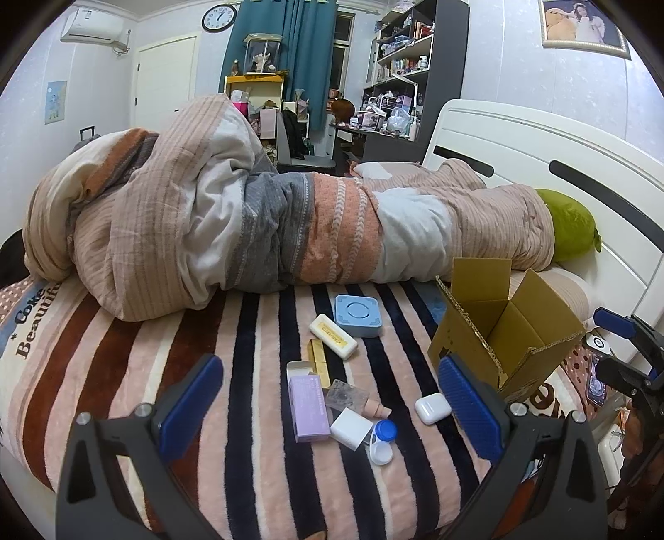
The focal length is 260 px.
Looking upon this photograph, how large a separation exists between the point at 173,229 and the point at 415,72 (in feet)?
6.06

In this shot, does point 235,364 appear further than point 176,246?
Yes

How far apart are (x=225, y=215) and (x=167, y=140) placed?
17.1 centimetres

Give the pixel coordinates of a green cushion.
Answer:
(571, 227)

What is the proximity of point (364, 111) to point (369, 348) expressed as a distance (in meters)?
1.59

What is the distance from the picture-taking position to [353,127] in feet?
5.47

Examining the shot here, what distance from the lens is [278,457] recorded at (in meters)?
0.25

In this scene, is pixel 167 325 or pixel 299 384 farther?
pixel 167 325

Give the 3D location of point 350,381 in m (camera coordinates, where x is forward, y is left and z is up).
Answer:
(0.359, -0.030, -0.150)

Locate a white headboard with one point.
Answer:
(560, 166)

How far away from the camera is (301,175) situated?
0.46 meters

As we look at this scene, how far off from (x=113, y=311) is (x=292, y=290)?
0.36 m

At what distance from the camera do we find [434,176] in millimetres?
713

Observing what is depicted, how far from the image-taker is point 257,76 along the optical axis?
1.94 meters

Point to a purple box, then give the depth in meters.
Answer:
(308,405), 0.288 meters

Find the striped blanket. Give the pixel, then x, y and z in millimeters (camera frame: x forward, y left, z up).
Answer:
(249,374), at (341, 118, -136)

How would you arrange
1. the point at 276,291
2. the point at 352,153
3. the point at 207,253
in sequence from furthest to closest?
the point at 352,153 > the point at 276,291 > the point at 207,253

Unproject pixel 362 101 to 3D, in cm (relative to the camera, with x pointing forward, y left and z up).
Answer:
(245.2, -36.7, 209.9)

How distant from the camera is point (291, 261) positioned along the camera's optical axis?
465 millimetres

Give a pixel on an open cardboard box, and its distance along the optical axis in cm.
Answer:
(502, 332), 38.1 cm

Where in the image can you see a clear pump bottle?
(353, 397)

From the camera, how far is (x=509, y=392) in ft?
0.78

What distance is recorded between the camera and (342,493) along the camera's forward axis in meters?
0.22
